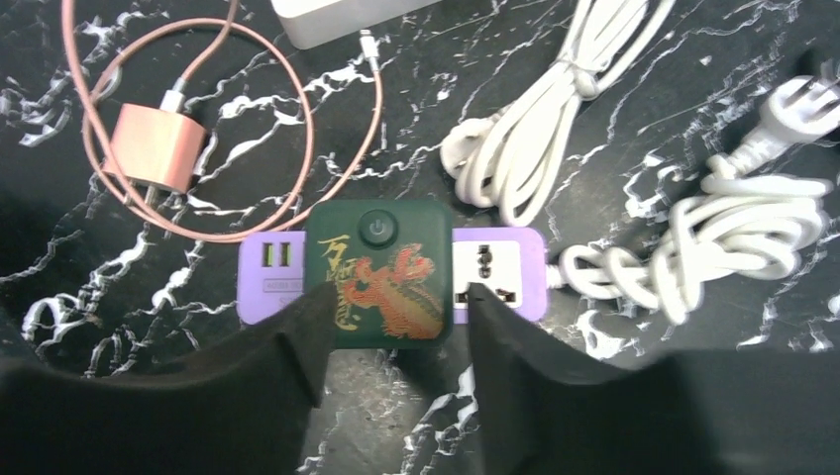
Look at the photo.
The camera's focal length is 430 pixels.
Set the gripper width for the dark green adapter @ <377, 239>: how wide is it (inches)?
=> 2.1 in.
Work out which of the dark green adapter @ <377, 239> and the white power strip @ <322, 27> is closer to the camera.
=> The dark green adapter.
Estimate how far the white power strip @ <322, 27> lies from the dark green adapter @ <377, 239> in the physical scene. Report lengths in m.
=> 0.170 m.
